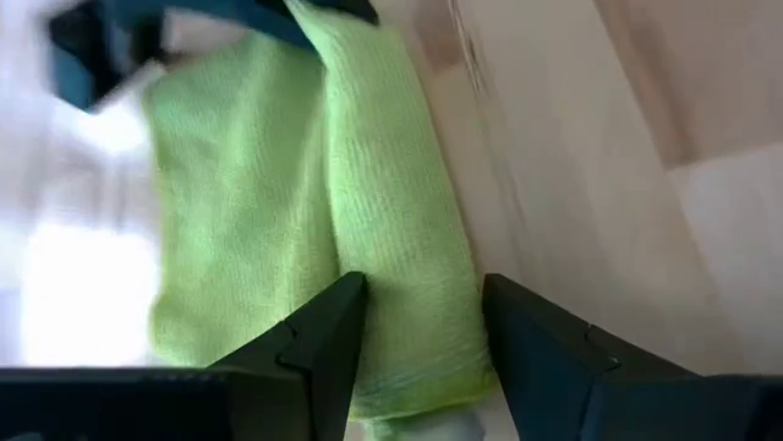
How much do I need to move up or down, in my own frame, to center the gripper on the lime green microfiber towel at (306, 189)? Use a full sentence.
Answer:
In the gripper frame, the vertical correction needed to align with the lime green microfiber towel is 0.020 m up.
Teleop check — nudging the hand 0.022 m forward, would it still be short of the lime green microfiber towel? Answer yes or no.
Answer:
yes
hmm, the lime green microfiber towel... left of my hand or right? Use a full sentence.
Answer:
With the gripper as reference, the lime green microfiber towel sits to the left.
